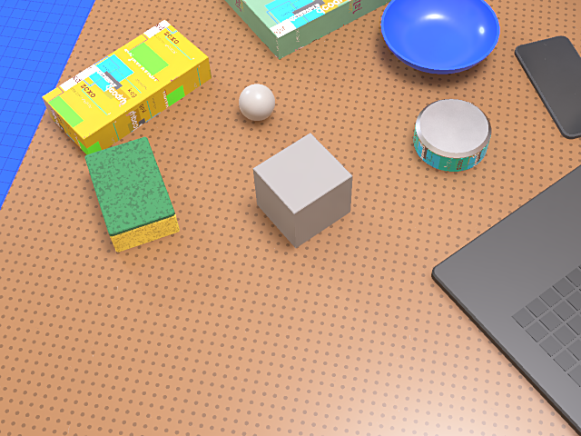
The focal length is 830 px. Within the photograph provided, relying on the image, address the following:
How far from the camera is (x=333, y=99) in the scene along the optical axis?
100.5 centimetres

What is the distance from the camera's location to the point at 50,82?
1.86 meters

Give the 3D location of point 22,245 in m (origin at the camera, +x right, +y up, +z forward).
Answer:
(-0.294, -0.030, 0.907)

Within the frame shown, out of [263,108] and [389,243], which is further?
[263,108]

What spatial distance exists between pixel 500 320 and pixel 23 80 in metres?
1.38

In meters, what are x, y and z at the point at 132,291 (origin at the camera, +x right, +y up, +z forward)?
(-0.166, -0.077, 0.874)

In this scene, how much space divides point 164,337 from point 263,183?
0.617ft

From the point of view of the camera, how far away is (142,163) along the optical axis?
0.91m

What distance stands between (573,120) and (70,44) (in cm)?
129.8

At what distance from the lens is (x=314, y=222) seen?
0.88m

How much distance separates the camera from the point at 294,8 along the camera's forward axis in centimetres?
103.3

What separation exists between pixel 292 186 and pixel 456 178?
204 mm

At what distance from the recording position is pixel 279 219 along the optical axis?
887 mm

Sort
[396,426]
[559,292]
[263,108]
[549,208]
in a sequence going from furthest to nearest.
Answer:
[263,108] → [549,208] → [559,292] → [396,426]

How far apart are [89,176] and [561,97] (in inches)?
22.14

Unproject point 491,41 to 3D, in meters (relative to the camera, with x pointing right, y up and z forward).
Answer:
(0.246, 0.216, 1.014)

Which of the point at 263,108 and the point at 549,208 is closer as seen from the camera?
the point at 549,208

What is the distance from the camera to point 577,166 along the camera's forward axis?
929mm

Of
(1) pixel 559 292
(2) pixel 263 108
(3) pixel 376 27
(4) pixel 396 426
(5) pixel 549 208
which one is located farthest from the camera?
(3) pixel 376 27

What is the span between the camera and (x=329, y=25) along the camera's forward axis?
3.451 ft

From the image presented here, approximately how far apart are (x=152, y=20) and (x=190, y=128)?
19.1 centimetres

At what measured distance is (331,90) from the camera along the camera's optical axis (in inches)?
39.87

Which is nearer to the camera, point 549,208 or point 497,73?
point 549,208
